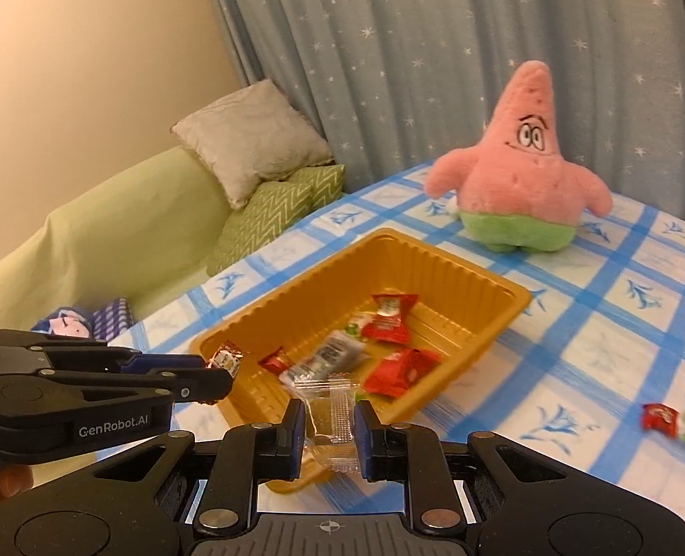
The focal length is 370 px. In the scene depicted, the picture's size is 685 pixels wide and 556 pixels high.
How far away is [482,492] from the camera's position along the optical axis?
2.74 inches

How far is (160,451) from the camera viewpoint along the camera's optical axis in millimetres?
76

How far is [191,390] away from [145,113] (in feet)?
4.90

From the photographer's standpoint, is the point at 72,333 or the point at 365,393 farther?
the point at 72,333

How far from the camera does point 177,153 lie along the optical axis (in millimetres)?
1230

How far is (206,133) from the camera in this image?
46.25 inches

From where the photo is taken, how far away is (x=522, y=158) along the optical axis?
382mm

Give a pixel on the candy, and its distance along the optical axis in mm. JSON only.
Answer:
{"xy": [228, 357], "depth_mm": 223}

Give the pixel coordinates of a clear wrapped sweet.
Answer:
[330, 414]

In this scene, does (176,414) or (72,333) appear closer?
(176,414)

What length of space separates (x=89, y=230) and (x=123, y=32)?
2.784ft

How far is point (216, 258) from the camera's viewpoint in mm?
1210

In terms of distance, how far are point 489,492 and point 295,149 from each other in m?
1.29

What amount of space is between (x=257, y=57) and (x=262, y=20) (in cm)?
19.6

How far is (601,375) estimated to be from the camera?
282 mm

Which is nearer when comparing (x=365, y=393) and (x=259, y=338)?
(x=365, y=393)

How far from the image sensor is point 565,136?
659mm

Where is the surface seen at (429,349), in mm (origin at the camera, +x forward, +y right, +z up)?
(366, 87, -70)

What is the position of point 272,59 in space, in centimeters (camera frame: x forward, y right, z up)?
(125.7, -25.4, 83.8)
